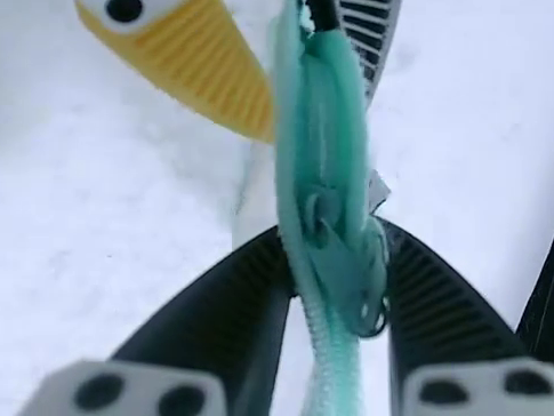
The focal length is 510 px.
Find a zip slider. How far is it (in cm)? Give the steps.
Position in the image: (350, 272)
Opposite edges: (313, 267), (386, 252)
Size in the image = √((386 - 313)² + (267 - 252)²) = 75 px
Actual size ≈ 1.8 cm
Distance = focal length × actual size / size in the image = 510 × 1.8 / 75 = 12.2 cm
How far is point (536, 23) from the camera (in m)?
0.415
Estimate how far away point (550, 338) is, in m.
0.693
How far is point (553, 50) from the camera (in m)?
0.436
